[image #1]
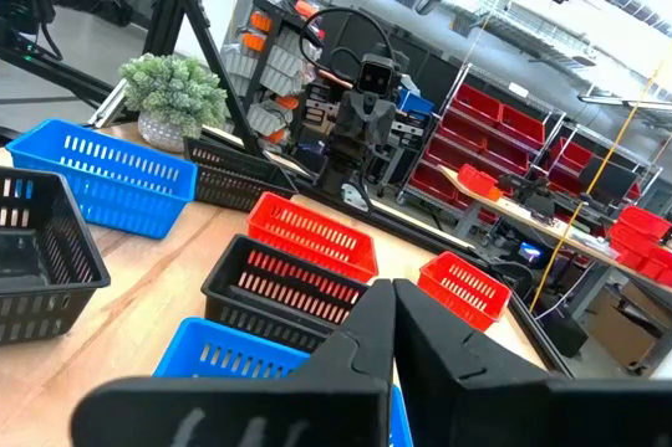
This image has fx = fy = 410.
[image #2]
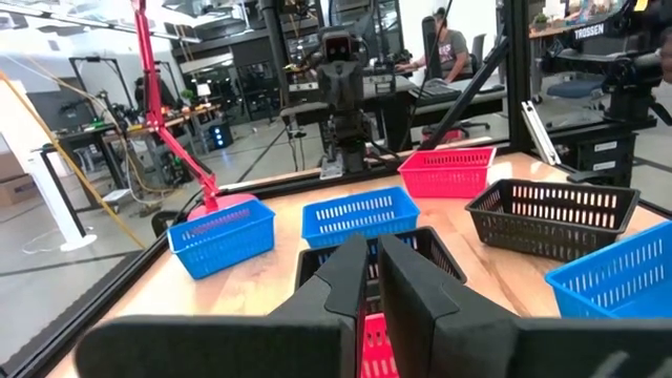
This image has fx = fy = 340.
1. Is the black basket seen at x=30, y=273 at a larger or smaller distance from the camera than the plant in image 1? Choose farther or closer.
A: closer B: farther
A
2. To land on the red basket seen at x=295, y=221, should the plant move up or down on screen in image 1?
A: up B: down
B
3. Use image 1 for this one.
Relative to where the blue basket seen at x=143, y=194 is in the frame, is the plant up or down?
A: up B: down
A
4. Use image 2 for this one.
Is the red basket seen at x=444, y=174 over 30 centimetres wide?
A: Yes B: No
B
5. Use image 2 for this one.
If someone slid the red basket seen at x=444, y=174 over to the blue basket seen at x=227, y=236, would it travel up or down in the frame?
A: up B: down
B
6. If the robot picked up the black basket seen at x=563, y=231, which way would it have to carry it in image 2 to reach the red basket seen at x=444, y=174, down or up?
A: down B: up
B
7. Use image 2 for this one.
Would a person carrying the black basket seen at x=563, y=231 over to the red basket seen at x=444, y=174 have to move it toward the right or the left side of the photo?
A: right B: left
B
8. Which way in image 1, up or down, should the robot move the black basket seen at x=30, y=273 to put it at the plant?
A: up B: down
A
